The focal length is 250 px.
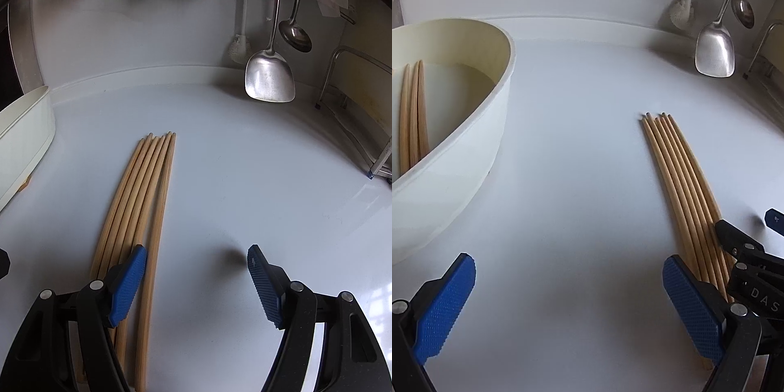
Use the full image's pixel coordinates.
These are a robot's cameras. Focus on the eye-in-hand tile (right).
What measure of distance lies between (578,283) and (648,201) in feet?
0.282

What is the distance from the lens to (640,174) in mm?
210

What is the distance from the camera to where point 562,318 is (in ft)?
0.452

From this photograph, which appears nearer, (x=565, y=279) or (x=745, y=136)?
(x=565, y=279)

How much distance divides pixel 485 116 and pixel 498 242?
0.275 ft

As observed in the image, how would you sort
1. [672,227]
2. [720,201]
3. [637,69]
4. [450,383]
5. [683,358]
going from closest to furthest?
[450,383] < [683,358] < [672,227] < [720,201] < [637,69]

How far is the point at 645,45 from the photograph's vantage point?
377mm

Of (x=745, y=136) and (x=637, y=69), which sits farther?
(x=637, y=69)

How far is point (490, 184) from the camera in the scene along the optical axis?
0.182 m

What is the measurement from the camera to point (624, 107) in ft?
0.860

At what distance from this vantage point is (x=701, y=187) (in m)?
0.211

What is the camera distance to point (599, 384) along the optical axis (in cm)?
11.7

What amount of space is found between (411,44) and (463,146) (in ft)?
0.785

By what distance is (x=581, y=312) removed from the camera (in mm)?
142

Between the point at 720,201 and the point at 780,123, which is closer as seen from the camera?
the point at 720,201

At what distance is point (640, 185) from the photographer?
203 millimetres

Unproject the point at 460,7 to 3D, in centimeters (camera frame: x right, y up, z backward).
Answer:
(-19.5, 29.7, -27.0)

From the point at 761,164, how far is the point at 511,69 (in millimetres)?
293

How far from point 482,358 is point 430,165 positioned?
111 millimetres

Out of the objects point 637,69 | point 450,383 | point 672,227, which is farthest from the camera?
point 637,69

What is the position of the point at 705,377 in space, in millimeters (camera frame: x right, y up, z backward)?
(83, -123, -123)

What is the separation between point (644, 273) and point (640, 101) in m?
0.199

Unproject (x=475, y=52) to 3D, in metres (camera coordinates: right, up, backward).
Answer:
(-0.116, 0.152, -0.211)
